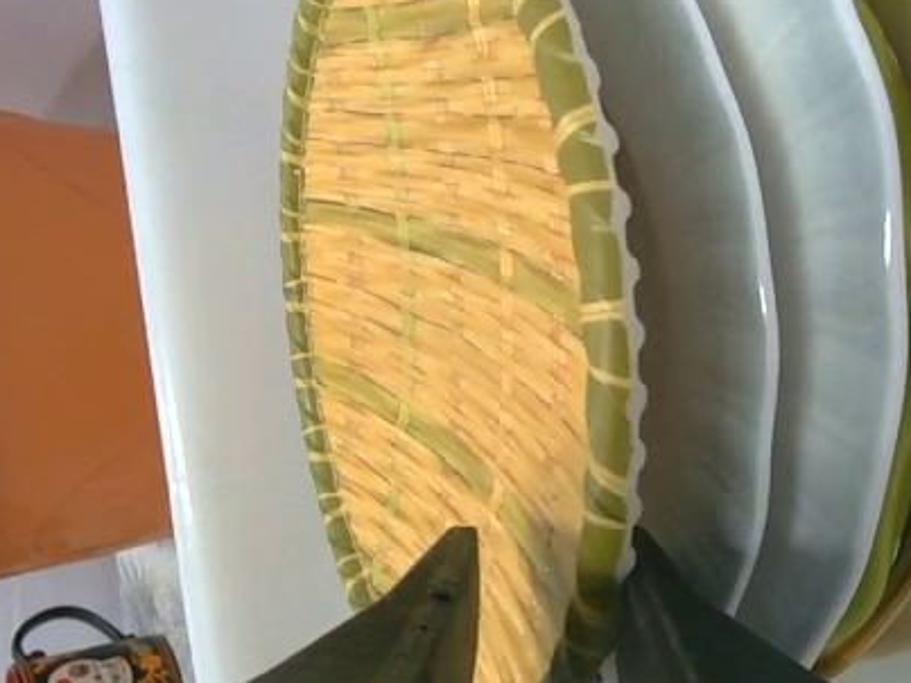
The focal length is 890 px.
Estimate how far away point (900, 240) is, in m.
0.11
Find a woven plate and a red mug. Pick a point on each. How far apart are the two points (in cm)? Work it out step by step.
Woven plate: pixel (460, 272), depth ≈ 17.7 cm
Red mug: pixel (129, 668), depth ≈ 70.0 cm
Difference in the image plane ≈ 38.7 cm
Depth difference = 70.0 - 17.7 = 52.3 cm
Distance = √(difference in the image plane² + depth difference²) = √(38.7² + 52.3²) = 65.1 cm
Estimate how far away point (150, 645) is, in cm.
72.5
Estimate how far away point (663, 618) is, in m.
0.10
